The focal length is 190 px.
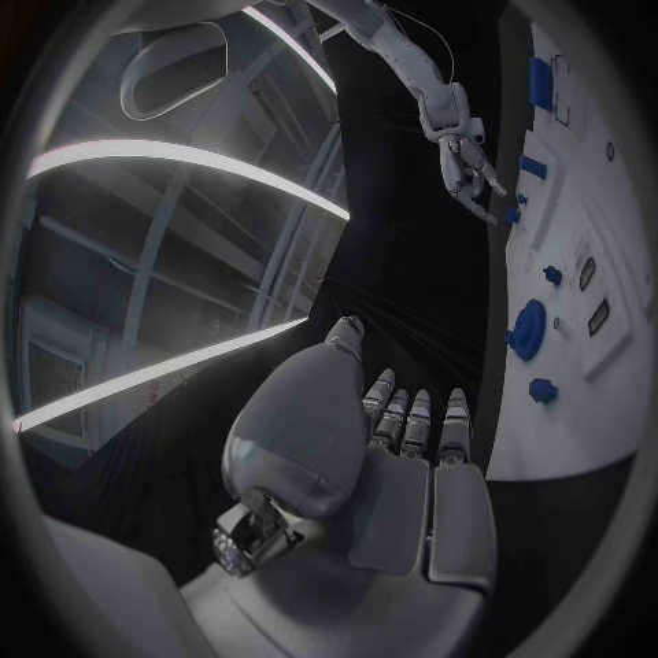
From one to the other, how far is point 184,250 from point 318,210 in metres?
1.89

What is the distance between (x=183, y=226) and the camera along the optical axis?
1.45 m

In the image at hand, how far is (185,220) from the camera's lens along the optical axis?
1459 millimetres

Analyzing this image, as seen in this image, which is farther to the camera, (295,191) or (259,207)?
(259,207)

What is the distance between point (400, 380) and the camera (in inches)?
37.36

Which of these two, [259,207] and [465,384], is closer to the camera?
[465,384]

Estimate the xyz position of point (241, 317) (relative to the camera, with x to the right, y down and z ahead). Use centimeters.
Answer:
(-120.8, -14.0, 235.4)

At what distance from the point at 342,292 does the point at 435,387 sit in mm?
855

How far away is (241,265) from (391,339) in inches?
76.71

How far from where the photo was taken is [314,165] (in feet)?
8.08

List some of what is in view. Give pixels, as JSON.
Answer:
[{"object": "peg", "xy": [513, 215]}]

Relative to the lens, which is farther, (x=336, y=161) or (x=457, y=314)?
(x=336, y=161)

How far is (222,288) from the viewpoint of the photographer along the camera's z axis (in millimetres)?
2043

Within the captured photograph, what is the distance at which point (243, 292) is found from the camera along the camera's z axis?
227.1 centimetres

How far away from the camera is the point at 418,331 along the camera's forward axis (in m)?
1.03

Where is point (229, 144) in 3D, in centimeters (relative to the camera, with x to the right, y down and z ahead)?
(-115.3, -167.5, 153.5)

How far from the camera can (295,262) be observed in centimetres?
261.1

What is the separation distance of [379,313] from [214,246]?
186.2 centimetres
